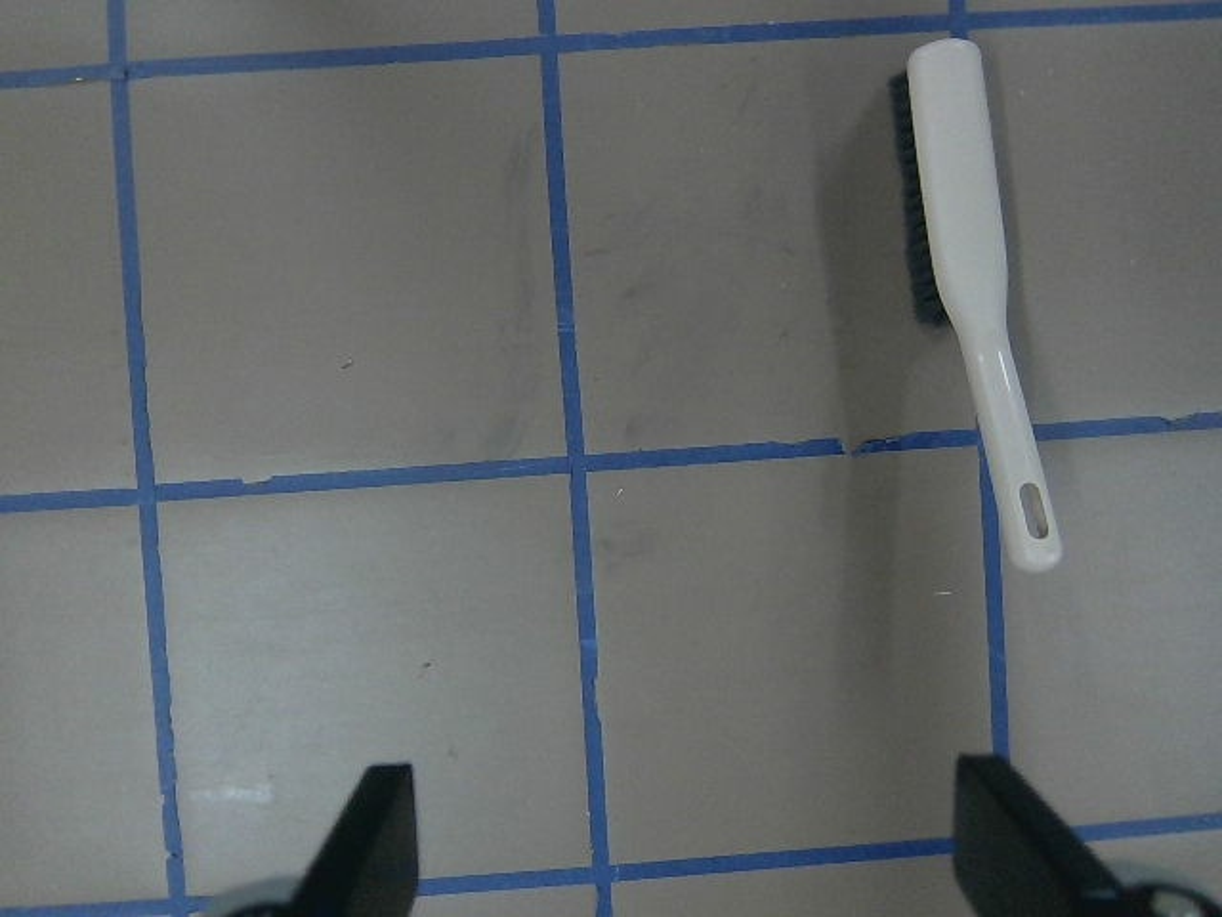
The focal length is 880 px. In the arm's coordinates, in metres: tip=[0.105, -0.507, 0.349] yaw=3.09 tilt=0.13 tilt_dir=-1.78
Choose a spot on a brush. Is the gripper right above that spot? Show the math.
Brush: at (944, 138)
Spot straight below the gripper: (627, 581)
Error right in the picture ~ 0.166 m
Error up in the picture ~ 0.233 m
Picture right, in the arm's axes = (cos(yaw), sin(yaw)) = (cos(3.09), sin(3.09)) = (-0.999, 0.052)
Picture up, in the arm's axes = (-sin(yaw), cos(yaw)) = (-0.052, -0.999)
Move = error right * picture right + error up * picture up = 0.166 * (-0.999, 0.052) + 0.233 * (-0.052, -0.999) = (-0.178, -0.224) m
Goal = tip + move = (0.105, -0.507) + (-0.178, -0.224) = (-0.073, -0.731) m
Length of the move = sqrt((-0.178)**2 + (-0.224)**2) = 0.286 m
Lined up (within 0.02 m)? 0.286 >= 0.02, so no
